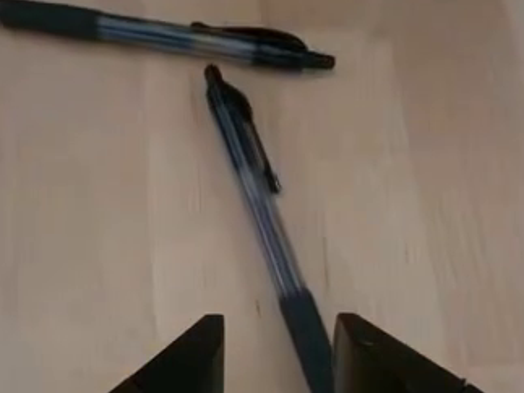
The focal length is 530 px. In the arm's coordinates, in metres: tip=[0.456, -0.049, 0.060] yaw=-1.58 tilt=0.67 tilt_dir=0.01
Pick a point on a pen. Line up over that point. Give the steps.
Pen: pixel (265, 47)
Where the gripper would land: (264, 371)
Offset right in the image ≈ 0.002 m
Offset up in the image ≈ 0.117 m
Image right, in the arm's axes = (cos(yaw), sin(yaw)) = (cos(-1.58), sin(-1.58)) = (-0.009, -1.000)
Image up, in the arm's axes = (-sin(yaw), cos(yaw)) = (1.000, -0.009)
Move = offset right × image right + offset up × image up = 0.002 × (-0.009, -1.000) + 0.117 × (1.000, -0.009) = (0.117, -0.003) m
New position = tip + move = (0.456, -0.049) + (0.117, -0.003) = (0.573, -0.052) m
Distance to move = √(0.117² + (-0.003)²) = 0.117 m
Already lined up (within 0.02 m)? 0.117 ≥ 0.02, so no
